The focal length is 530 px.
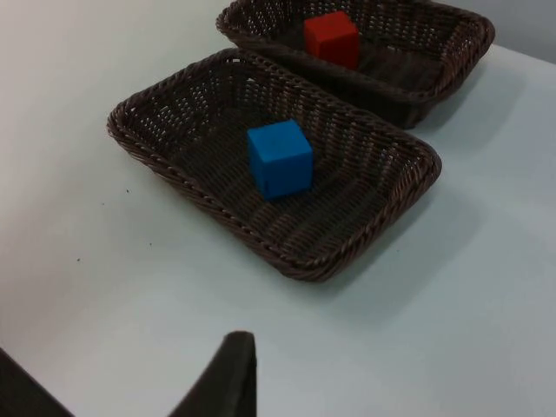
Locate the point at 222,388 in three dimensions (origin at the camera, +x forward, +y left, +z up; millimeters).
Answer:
(87, 9, -27)

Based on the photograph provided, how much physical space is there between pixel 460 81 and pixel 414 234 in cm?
17.8

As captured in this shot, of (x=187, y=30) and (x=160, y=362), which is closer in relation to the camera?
(x=160, y=362)

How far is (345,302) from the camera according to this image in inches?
17.62

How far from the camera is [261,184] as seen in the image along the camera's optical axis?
0.50 meters

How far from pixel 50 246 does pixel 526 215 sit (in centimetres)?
44.8

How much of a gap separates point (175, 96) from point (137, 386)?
11.96 inches

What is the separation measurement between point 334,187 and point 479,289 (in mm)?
163

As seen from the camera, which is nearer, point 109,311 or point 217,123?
point 109,311

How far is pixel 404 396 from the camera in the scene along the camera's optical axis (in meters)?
0.39

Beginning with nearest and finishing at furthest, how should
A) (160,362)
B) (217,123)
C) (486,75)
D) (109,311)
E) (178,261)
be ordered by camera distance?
1. (160,362)
2. (109,311)
3. (178,261)
4. (217,123)
5. (486,75)

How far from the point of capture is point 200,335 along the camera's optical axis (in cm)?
42.9

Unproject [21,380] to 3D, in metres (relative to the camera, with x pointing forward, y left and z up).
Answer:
(0.405, 0.193, -0.119)

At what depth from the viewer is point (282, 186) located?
19.79 inches

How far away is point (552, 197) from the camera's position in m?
0.53

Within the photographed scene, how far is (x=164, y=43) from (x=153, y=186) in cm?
27.3

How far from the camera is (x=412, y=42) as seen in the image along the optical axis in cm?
66.8

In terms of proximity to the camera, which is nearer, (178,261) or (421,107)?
(178,261)

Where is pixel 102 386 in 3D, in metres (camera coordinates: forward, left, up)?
(0.402, 0.132, -0.123)

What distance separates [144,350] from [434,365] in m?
0.23

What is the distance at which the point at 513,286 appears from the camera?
0.46 metres

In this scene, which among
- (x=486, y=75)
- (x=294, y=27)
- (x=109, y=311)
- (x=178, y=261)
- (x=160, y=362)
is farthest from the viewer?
(x=294, y=27)

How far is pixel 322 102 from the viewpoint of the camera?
536 mm
